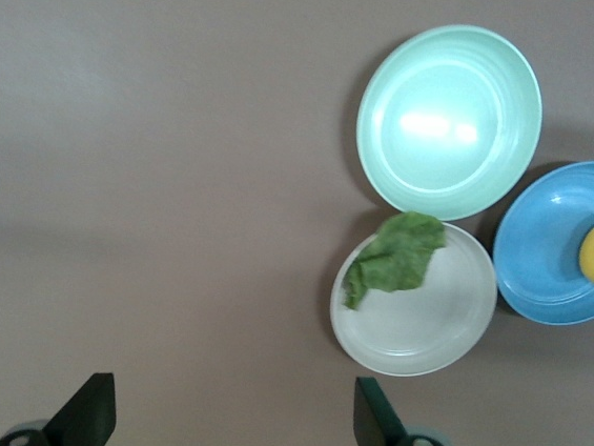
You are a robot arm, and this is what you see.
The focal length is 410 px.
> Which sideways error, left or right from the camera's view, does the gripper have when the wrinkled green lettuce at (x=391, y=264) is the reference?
left
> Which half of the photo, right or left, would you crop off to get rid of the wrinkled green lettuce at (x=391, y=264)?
right
